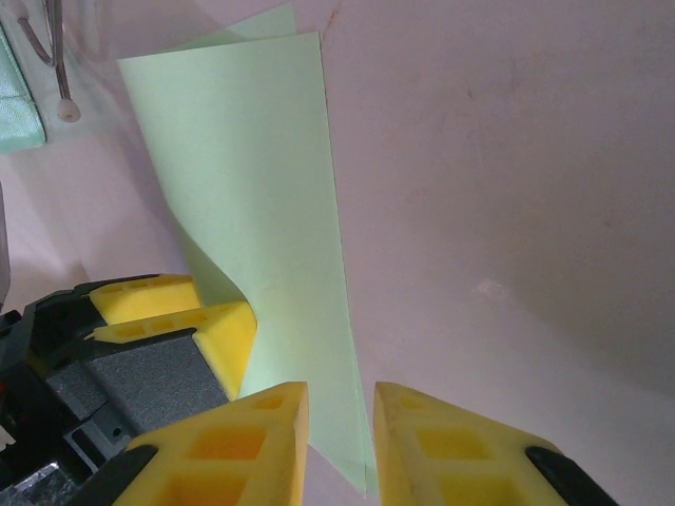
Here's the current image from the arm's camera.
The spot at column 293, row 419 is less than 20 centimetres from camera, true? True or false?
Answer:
true
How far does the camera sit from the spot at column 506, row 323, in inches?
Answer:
The depth is 4 inches.
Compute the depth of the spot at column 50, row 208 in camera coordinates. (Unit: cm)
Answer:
It's 58 centimetres away.
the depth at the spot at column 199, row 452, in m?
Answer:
The depth is 0.07 metres.
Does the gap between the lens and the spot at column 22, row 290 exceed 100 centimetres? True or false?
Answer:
false
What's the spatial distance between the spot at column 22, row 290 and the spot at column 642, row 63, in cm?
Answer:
I'd say 71 centimetres.
